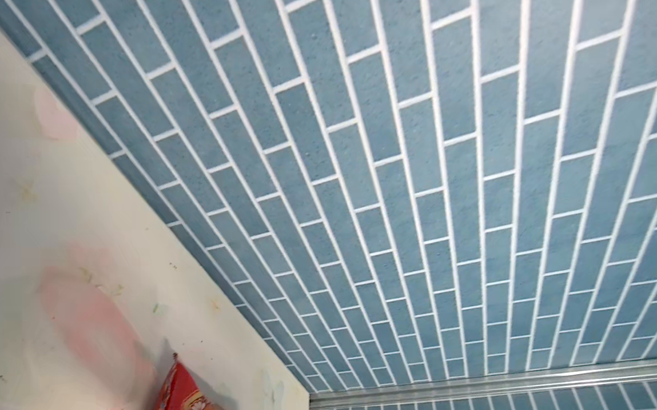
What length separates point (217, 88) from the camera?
41.3cm

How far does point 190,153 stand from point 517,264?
507 millimetres

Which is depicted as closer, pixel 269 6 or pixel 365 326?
pixel 269 6

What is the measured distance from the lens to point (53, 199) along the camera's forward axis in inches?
14.17

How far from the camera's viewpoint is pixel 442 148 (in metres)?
0.474

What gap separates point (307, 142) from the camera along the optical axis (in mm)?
464

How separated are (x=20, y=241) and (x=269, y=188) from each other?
28.0 centimetres

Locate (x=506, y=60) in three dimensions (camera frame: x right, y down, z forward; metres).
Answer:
(0.162, -0.121, 0.407)

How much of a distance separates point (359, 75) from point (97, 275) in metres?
0.337

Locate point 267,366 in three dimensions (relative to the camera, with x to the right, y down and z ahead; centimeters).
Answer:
(-12.7, 31.3, 74.3)

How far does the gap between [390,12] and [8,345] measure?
1.377 feet

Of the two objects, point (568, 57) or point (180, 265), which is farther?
point (180, 265)

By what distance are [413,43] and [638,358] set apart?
0.822 meters

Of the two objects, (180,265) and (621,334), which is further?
(621,334)

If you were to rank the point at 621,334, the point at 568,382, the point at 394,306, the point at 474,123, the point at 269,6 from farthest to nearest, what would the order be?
the point at 568,382 → the point at 621,334 → the point at 394,306 → the point at 474,123 → the point at 269,6

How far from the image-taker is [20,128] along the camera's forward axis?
0.349m

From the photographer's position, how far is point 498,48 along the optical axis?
15.69 inches

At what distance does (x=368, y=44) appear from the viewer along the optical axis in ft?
1.283

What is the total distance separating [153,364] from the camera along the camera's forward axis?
1.399ft

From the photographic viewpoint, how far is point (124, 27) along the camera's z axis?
0.365 m

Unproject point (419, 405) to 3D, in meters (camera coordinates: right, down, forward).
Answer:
(0.214, 0.451, 0.890)

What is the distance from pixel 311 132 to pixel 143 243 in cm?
25.1

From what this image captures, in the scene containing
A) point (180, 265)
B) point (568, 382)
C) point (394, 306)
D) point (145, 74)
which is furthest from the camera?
point (568, 382)
